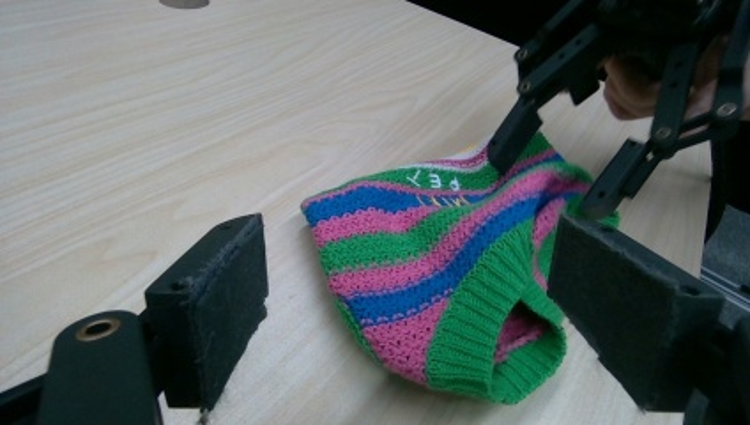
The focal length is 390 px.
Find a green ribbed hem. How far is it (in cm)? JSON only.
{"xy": [497, 285], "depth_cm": 15.3}
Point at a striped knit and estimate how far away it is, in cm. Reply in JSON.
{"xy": [434, 231], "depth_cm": 18.5}
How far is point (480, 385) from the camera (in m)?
0.14
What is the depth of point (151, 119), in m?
0.26
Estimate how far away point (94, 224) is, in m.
0.20
